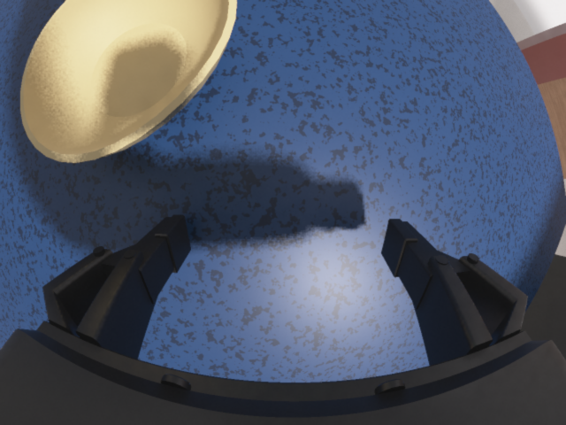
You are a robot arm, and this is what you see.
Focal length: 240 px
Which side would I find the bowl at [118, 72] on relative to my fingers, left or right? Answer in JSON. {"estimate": "left"}
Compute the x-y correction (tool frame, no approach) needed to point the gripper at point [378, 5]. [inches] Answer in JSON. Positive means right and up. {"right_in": 2.4, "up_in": 5.2}
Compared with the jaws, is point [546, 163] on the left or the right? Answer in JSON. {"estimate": "right"}
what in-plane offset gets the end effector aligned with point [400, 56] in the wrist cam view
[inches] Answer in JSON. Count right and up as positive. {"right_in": 2.8, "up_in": 3.6}
